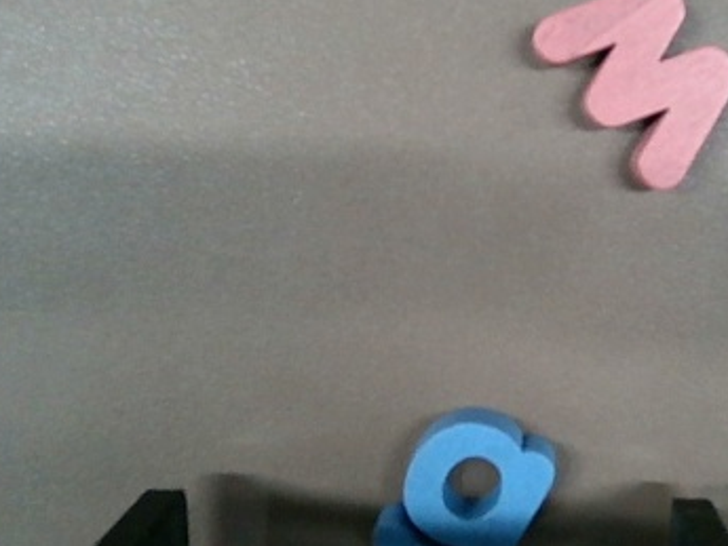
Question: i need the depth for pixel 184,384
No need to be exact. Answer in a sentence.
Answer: Pixel 184,384 has a depth from the camera of 6 in.

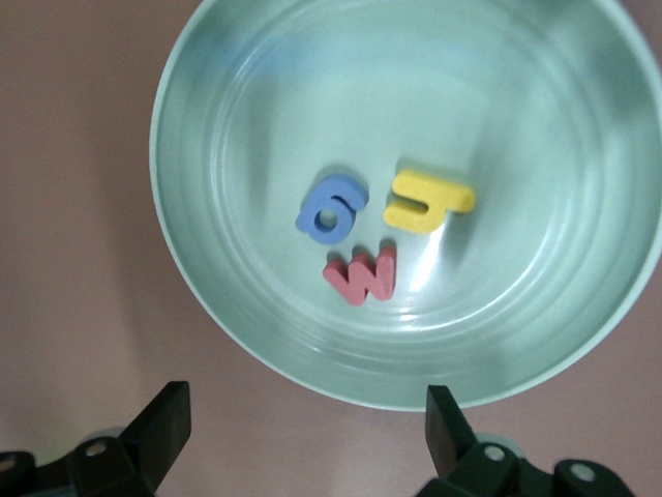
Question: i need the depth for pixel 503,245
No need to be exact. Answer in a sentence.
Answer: Pixel 503,245 has a depth from the camera of 7 in.

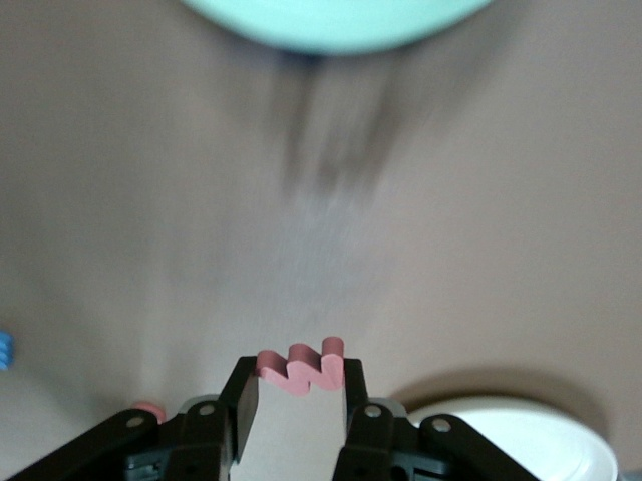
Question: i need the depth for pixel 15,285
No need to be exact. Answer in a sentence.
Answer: Pixel 15,285 has a depth from the camera of 11 in.

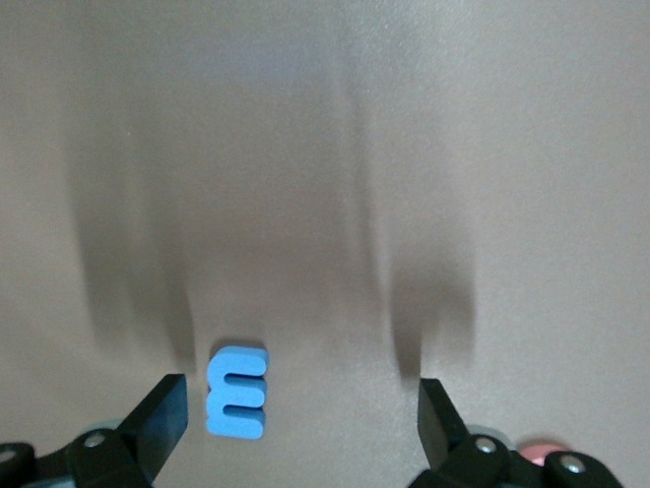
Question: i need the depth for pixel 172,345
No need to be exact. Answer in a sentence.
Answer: Pixel 172,345 has a depth from the camera of 6 in.

